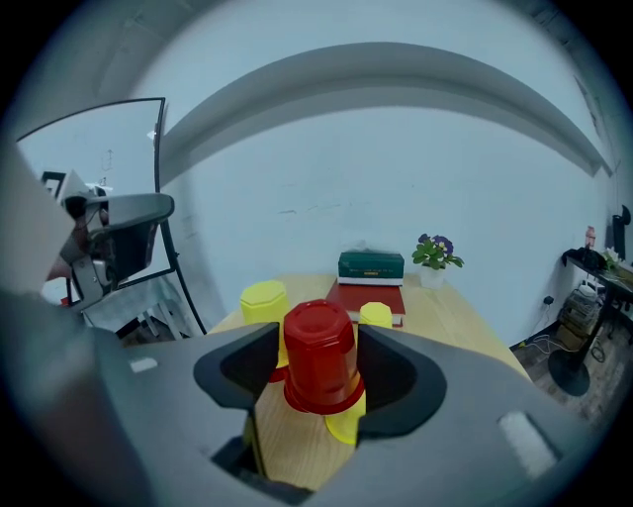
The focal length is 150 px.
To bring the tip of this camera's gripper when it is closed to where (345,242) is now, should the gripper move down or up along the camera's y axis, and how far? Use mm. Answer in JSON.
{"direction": "up", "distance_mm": 78}

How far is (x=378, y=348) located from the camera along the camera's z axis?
6.7 cm

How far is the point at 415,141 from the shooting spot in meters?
0.385

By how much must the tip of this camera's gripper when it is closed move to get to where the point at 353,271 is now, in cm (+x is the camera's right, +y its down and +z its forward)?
(9.0, -0.4, 24.9)

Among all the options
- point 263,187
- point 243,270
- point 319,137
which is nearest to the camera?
point 319,137

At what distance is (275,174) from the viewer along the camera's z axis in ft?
1.690

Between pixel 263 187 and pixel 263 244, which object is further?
pixel 263 244

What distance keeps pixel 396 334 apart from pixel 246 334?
8.3cm

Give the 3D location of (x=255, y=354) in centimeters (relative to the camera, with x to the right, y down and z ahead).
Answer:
(-3.3, 5.4, 6.5)

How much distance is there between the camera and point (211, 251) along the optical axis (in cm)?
67.9

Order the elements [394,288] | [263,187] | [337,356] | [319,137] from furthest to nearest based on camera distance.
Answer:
[263,187] → [319,137] → [394,288] → [337,356]

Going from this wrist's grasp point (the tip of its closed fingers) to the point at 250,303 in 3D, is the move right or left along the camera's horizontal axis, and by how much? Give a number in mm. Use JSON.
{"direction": "left", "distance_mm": 57}

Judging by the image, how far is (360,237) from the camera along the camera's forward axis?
509 millimetres

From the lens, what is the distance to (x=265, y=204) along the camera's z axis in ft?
1.815

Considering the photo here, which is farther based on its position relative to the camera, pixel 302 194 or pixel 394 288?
pixel 302 194

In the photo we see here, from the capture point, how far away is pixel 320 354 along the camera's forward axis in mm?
77

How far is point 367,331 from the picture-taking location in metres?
0.080

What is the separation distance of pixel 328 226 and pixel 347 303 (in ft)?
0.976

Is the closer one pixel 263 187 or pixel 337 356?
pixel 337 356

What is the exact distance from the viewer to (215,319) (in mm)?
828

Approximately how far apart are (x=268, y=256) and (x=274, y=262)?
1.40 inches

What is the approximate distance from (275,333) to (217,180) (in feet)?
2.497

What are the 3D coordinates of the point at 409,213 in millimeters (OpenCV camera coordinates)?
(307, -130, 453)

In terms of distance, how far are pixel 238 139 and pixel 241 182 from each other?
0.200m

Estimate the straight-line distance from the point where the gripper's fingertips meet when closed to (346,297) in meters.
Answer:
0.237

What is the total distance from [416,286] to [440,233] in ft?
0.761

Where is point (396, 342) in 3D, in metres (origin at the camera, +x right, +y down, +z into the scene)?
(0.038, 0.045, 0.063)
